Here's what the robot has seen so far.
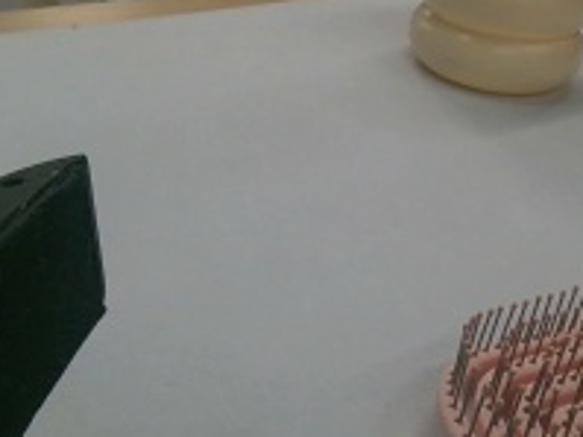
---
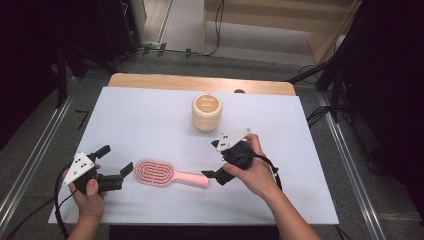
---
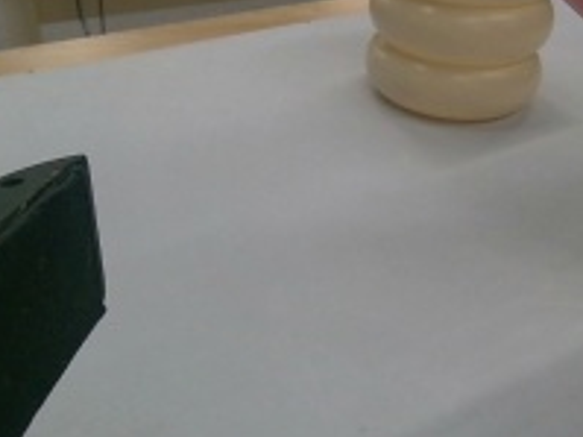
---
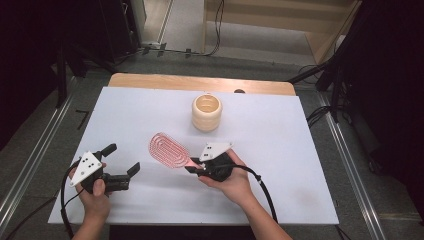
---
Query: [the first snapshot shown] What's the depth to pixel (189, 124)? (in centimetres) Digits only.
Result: 31.2
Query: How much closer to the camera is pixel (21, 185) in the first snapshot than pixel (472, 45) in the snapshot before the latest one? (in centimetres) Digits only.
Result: 23.4
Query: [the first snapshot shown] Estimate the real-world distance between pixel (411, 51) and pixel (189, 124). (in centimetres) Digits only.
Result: 16.6
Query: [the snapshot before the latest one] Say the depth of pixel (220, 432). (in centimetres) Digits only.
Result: 19.6
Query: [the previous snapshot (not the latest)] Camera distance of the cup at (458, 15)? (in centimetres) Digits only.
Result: 31.1
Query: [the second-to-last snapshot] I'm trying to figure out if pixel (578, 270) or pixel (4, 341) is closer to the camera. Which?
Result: pixel (4, 341)
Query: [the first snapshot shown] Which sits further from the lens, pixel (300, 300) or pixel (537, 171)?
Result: pixel (537, 171)
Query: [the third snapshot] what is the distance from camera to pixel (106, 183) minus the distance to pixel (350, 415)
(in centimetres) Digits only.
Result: 10.7
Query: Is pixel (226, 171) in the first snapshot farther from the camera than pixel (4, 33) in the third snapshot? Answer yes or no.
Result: No.
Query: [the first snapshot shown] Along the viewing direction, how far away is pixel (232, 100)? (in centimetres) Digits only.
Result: 33.3
